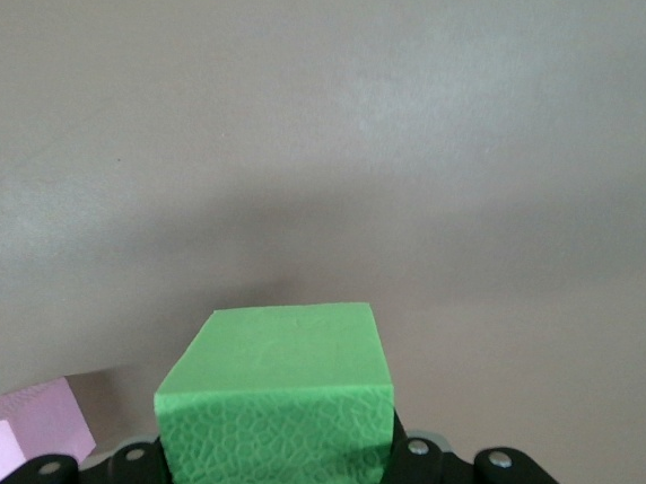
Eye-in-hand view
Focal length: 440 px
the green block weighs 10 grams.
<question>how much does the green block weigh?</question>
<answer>the green block weighs 10 grams.</answer>
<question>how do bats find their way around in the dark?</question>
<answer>many bats use echolocation, making high-pitched sounds and listening for the echoes.</answer>
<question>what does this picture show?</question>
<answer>it shows a green block by a black gripper, with a pink block partly in view to the left, against a plain greyish surface.</answer>
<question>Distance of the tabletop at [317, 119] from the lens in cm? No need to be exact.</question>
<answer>29 cm from the camera.</answer>
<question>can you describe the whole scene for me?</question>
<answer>a bright green block with a textured front face sits at the bottom of the view, between the black parts of what looks like a gripper. a pink block is partly visible at the lower left. the rest is a plain greyish-beige surface with soft shadows across it.</answer>
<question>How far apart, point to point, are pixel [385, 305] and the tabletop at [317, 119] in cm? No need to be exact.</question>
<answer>approx 13 cm</answer>
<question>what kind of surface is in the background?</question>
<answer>a plain, smooth greyish-beige surface</answer>
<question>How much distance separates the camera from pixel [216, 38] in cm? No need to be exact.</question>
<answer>It's roughly 28 cm from the lens.</answer>
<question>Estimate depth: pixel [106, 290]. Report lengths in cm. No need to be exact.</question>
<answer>Around 31 cm.</answer>
